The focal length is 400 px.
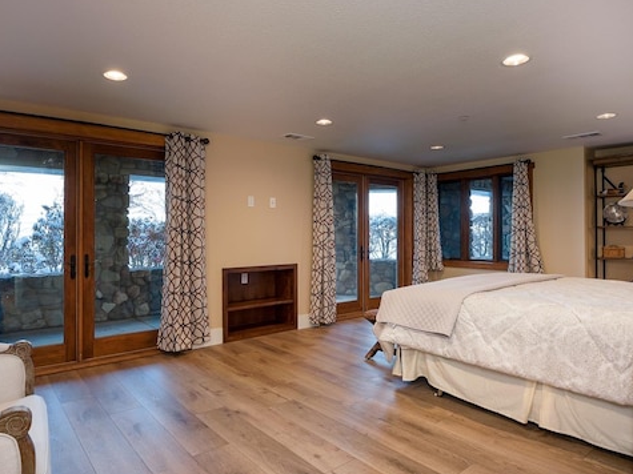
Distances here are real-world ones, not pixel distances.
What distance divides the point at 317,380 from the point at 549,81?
116 inches

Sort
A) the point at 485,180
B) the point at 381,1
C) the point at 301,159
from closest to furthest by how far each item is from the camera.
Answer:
the point at 381,1
the point at 301,159
the point at 485,180

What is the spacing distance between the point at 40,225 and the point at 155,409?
204 cm

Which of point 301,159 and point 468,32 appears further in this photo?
point 301,159

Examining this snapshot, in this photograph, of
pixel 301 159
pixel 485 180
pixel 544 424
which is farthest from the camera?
pixel 485 180

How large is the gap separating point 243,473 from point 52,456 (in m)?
1.11

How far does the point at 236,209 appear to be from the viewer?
472 centimetres

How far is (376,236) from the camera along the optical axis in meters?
6.34

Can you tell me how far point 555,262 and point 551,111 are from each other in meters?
2.68

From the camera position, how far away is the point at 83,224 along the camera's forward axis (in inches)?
145

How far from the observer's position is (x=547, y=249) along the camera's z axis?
228 inches

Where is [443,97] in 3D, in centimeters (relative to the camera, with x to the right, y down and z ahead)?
(105, -118, 340)

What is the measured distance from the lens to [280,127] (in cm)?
428

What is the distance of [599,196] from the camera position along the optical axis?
5441mm

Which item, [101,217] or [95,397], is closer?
[95,397]

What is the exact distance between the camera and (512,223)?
588cm

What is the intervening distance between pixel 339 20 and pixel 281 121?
78.8 inches

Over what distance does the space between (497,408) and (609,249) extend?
371cm

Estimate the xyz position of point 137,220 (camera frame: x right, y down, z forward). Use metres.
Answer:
(-1.87, -0.18, 4.07)

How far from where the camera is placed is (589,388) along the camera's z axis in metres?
2.34

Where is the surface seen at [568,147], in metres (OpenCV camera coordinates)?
(3.29, -1.19, 5.44)

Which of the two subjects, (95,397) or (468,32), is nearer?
(468,32)

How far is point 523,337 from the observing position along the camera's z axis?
8.61 ft
